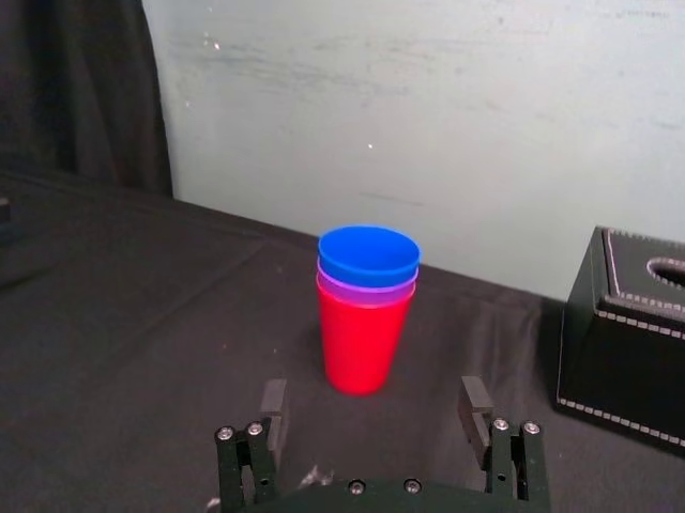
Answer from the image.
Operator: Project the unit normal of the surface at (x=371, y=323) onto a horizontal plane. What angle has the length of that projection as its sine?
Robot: roughly 83 deg
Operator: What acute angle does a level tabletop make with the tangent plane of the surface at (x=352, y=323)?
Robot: roughly 82 deg
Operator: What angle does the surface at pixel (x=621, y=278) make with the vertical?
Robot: roughly 89 deg
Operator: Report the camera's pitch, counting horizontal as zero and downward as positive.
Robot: roughly 28 deg
